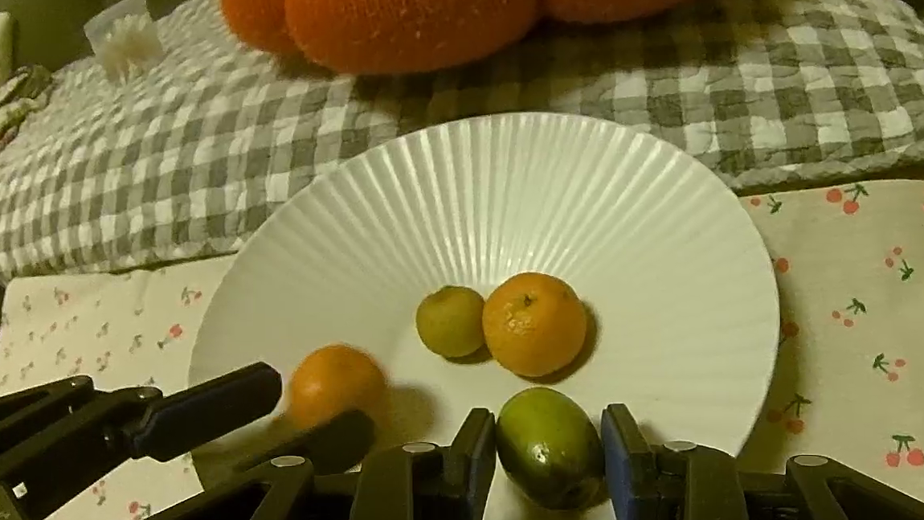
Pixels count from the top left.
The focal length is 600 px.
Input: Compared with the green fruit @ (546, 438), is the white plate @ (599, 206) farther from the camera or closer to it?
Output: Farther
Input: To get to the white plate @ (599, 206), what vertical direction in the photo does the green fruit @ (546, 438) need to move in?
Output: Up
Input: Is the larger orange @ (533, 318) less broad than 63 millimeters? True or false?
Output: True
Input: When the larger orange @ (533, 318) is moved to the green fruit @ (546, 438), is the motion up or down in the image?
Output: Down
